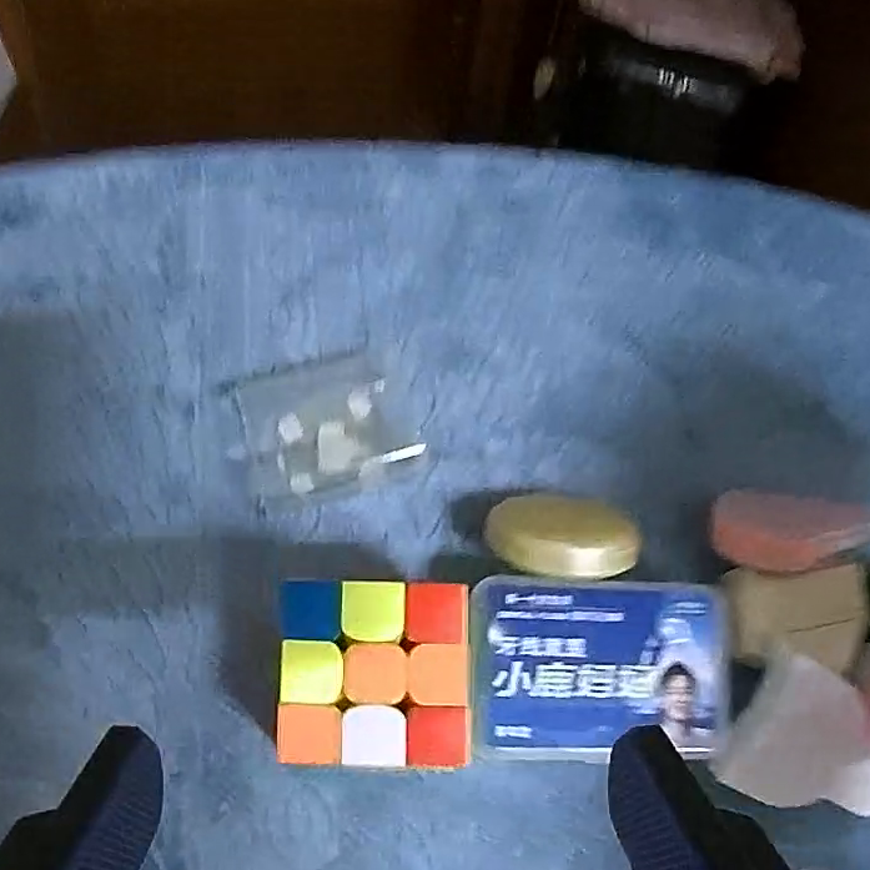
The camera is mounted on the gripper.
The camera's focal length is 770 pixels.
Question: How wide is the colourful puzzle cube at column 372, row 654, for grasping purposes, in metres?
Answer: It's about 0.051 metres across.

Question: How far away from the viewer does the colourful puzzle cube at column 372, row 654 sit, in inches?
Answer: I'd say 8.1 inches.

